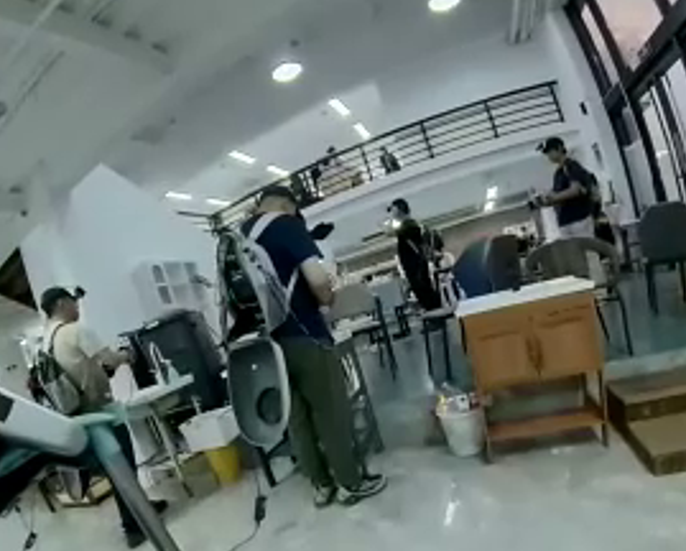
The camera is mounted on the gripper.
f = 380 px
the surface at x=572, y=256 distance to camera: 215.2 cm
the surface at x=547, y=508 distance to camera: 116.0 cm
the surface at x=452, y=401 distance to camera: 184.4 cm
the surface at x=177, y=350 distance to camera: 297.4 cm
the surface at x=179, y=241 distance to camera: 512.3 cm
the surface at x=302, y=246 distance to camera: 163.5 cm
